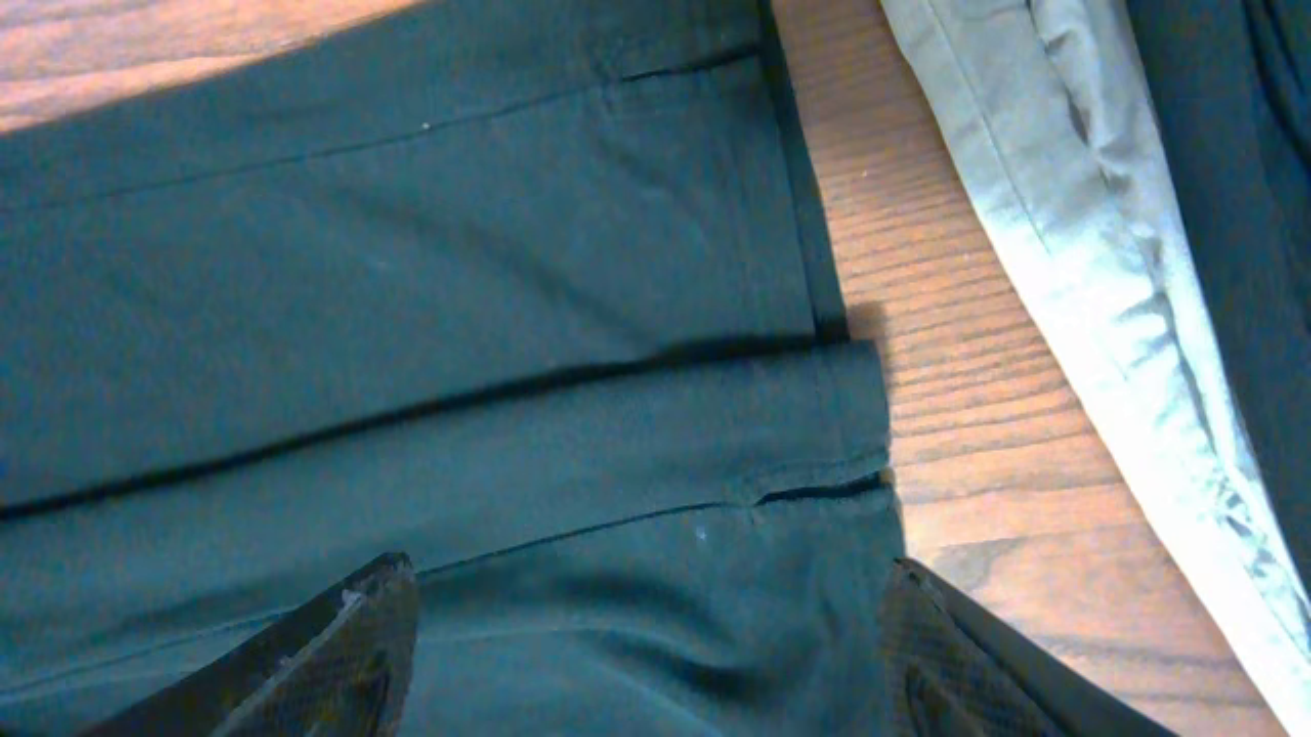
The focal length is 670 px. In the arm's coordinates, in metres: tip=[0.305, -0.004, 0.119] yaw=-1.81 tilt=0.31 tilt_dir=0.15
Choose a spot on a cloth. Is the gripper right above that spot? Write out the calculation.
Cloth: pixel (420, 293)
Spot straight below the gripper: (698, 418)
Gap right in the picture ≈ -0.096 m
Gap up in the picture ≈ 0.039 m
Picture right, in the arm's axes = (cos(yaw), sin(yaw)) = (cos(-1.81), sin(-1.81)) = (-0.237, -0.972)
Picture up, in the arm's axes = (-sin(yaw), cos(yaw)) = (0.972, -0.237)
Move = gap right × picture right + gap up × picture up = -0.096 × (-0.237, -0.972) + 0.039 × (0.972, -0.237) = (0.061, 0.084) m
Goal = tip + move = (0.305, -0.004) + (0.061, 0.084) = (0.366, 0.080) m
Distance to move = √(0.061² + 0.084²) = 0.104 m
Lined up (within 0.02 m)? 0.104 ≥ 0.02, so no
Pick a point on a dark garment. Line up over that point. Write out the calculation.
Dark garment: pixel (1225, 50)
Spot straight below the gripper: (698, 418)
Gap right in the picture ≈ 0.130 m
Gap up in the picture ≈ 0.102 m
Picture right, in the arm's axes = (cos(yaw), sin(yaw)) = (cos(-1.81), sin(-1.81)) = (-0.237, -0.972)
Picture up, in the arm's axes = (-sin(yaw), cos(yaw)) = (0.972, -0.237)
Move = gap right × picture right + gap up × picture up = 0.130 × (-0.237, -0.972) + 0.102 × (0.972, -0.237) = (0.068, -0.151) m
Goal = tip + move = (0.305, -0.004) + (0.068, -0.151) = (0.373, -0.155) m
Distance to move = √(0.068² + (-0.151)²) = 0.166 m
Lined up before the move (within 0.02 m)? 0.166 ≥ 0.02, so no
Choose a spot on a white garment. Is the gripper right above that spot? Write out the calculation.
White garment: pixel (1027, 68)
Spot straight below the gripper: (698, 418)
Gap right in the picture ≈ 0.091 m
Gap up in the picture ≈ 0.104 m
Picture right, in the arm's axes = (cos(yaw), sin(yaw)) = (cos(-1.81), sin(-1.81)) = (-0.237, -0.972)
Picture up, in the arm's axes = (-sin(yaw), cos(yaw)) = (0.972, -0.237)
Move = gap right × picture right + gap up × picture up = 0.091 × (-0.237, -0.972) + 0.104 × (0.972, -0.237) = (0.080, -0.113) m
Goal = tip + move = (0.305, -0.004) + (0.080, -0.113) = (0.385, -0.117) m
Distance to move = √(0.080² + (-0.113)²) = 0.138 m
Lined up (within 0.02 m)? 0.138 ≥ 0.02, so no
